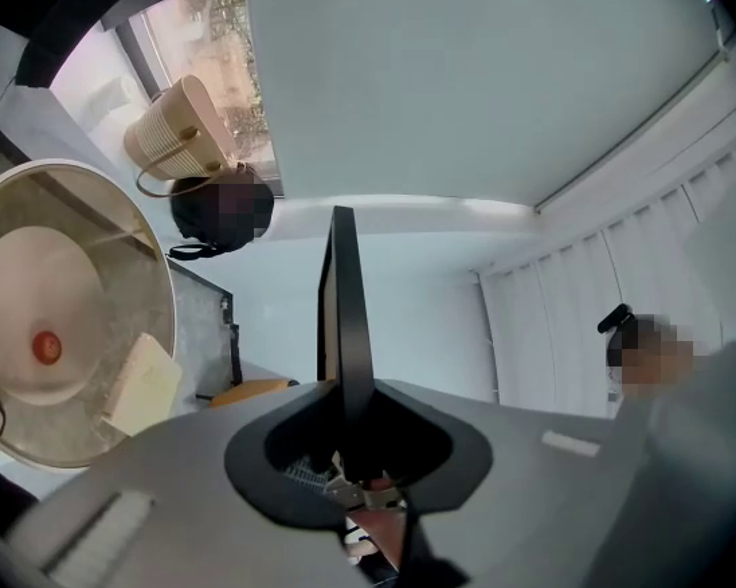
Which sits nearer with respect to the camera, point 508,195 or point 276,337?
point 508,195

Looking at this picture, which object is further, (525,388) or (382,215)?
(525,388)

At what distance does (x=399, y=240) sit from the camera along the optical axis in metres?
1.098

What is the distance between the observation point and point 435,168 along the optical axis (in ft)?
2.724

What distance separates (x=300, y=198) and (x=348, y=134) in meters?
0.410

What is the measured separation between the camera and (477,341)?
6.830 ft

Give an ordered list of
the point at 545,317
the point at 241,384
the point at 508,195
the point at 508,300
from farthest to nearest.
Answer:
1. the point at 508,300
2. the point at 545,317
3. the point at 241,384
4. the point at 508,195

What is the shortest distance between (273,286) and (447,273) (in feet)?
5.722

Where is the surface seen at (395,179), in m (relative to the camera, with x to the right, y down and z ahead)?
(0.135, -0.545, 0.878)

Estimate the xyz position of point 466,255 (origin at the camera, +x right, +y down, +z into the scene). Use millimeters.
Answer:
(806, -306, 1552)

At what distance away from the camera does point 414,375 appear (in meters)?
1.891

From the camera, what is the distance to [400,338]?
1.924m

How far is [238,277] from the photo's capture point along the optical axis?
4.087 feet

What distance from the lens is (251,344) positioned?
165.4 cm

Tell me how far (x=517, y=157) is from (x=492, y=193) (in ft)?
1.074

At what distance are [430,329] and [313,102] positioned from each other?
1.973m

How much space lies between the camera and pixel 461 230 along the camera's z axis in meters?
1.077

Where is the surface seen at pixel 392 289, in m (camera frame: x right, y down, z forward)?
(0.245, -0.046, 1.990)

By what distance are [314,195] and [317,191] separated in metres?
0.031

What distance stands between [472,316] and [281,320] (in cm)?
197.2

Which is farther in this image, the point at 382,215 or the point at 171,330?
the point at 382,215

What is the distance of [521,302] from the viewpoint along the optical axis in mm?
1835

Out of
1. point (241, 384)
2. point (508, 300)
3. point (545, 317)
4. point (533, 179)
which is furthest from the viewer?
point (508, 300)
